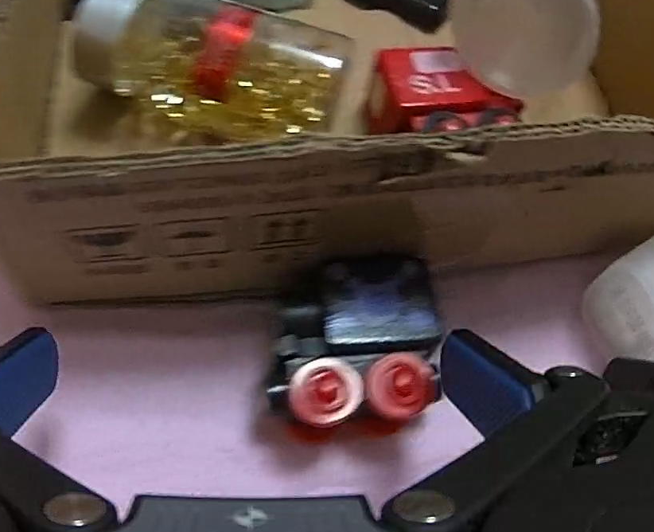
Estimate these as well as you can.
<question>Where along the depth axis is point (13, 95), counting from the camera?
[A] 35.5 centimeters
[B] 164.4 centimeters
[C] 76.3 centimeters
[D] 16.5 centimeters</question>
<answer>[D]</answer>
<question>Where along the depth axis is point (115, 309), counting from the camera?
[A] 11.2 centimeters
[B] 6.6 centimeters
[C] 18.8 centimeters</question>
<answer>[C]</answer>
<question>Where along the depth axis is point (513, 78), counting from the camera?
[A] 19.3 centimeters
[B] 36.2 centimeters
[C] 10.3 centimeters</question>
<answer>[A]</answer>
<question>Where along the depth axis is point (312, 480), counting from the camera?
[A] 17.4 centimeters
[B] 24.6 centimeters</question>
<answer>[A]</answer>
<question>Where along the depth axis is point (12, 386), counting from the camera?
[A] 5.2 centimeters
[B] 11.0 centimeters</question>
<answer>[B]</answer>
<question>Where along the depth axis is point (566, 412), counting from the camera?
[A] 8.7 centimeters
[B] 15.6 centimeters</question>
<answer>[A]</answer>
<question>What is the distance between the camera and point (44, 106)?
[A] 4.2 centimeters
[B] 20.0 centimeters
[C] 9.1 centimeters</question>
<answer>[B]</answer>
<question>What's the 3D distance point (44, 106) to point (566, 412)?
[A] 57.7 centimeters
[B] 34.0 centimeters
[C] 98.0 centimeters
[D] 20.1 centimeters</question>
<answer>[D]</answer>
